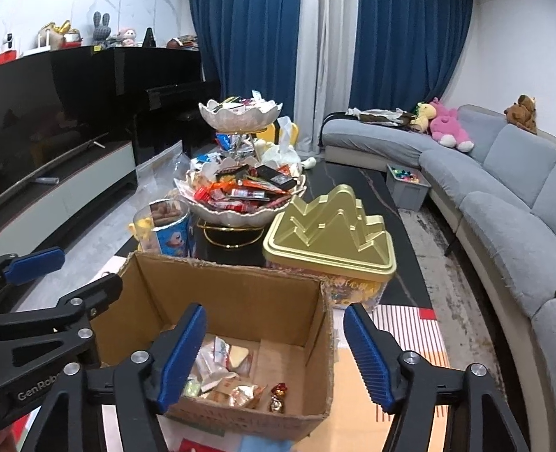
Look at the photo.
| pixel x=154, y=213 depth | 0.41 metres. |
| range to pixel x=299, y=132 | 2.44 metres. |
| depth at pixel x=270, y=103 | 0.60 metres. |
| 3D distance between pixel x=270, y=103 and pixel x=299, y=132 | 1.96 metres. |
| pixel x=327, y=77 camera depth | 2.17 metres. |
